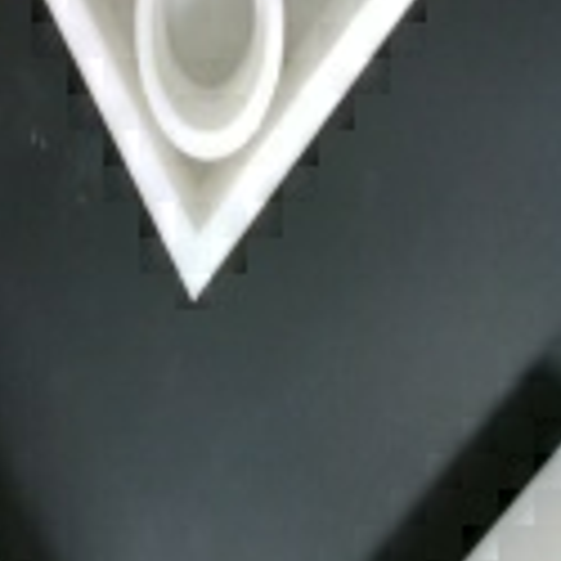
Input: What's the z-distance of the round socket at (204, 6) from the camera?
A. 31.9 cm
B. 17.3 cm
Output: B
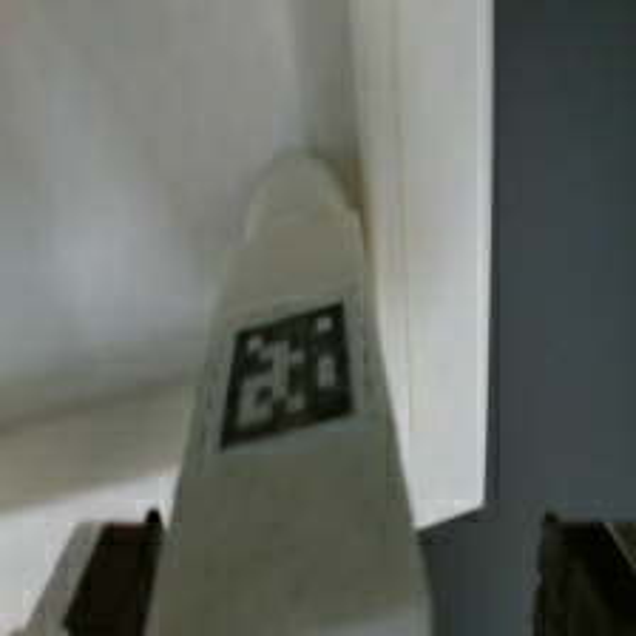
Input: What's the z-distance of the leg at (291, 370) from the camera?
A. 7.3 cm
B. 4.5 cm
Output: A
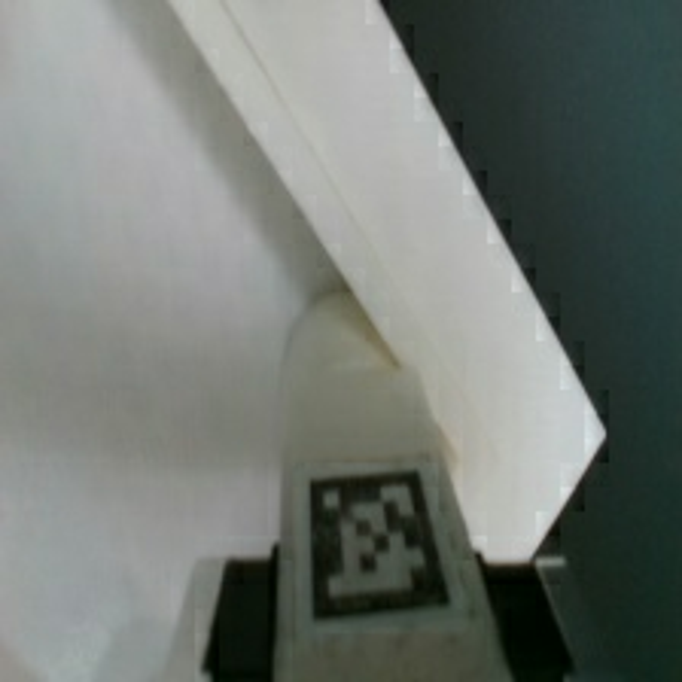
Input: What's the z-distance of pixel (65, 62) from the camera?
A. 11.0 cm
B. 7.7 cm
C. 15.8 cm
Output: A
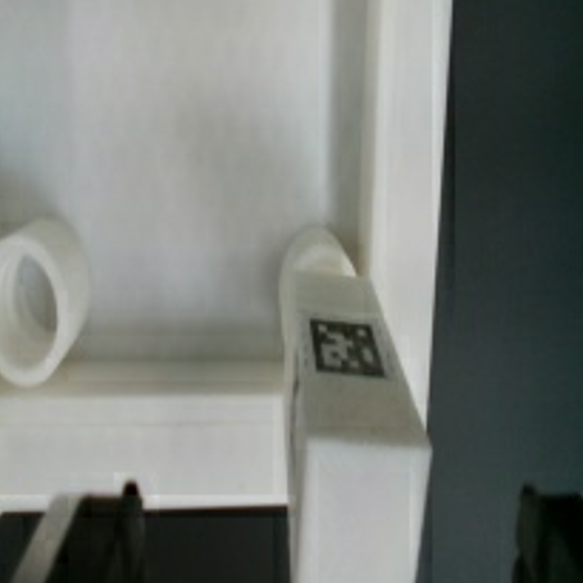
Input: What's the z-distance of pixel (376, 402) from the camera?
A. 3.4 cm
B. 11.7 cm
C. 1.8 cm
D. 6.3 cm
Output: B
